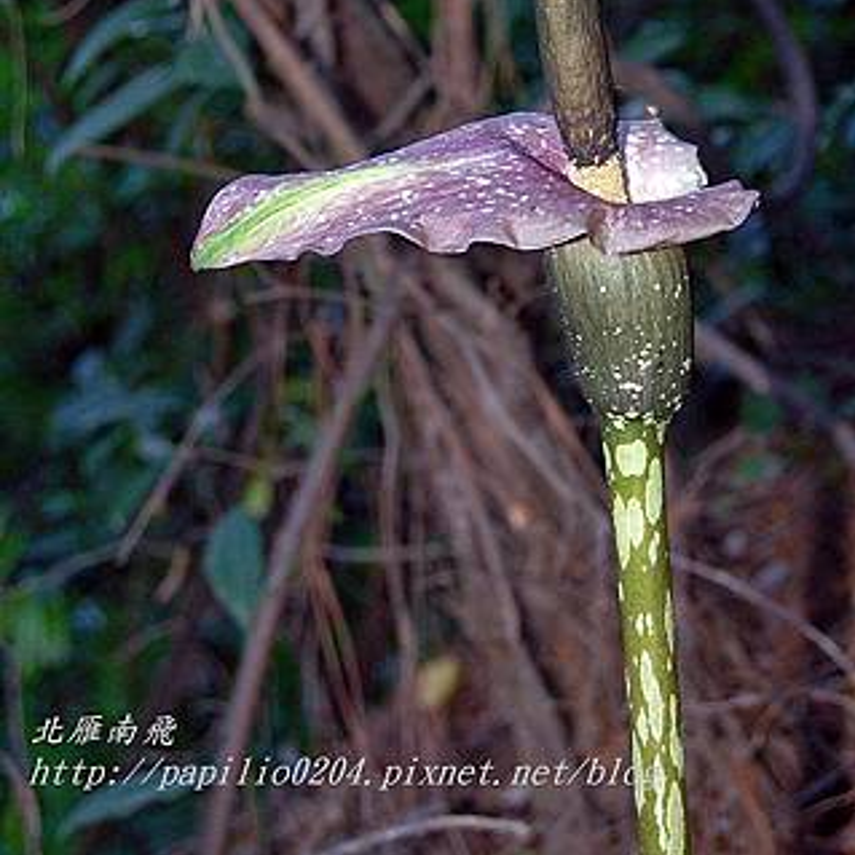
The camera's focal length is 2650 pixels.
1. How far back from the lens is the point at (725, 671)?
Depth: 1.37 m.
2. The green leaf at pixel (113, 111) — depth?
Roughly 1.31 m from the viewpoint.
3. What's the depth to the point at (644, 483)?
That's 0.76 m.
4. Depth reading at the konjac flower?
0.72 m, roughly.
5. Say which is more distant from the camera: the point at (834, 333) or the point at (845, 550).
Farther: the point at (834, 333)
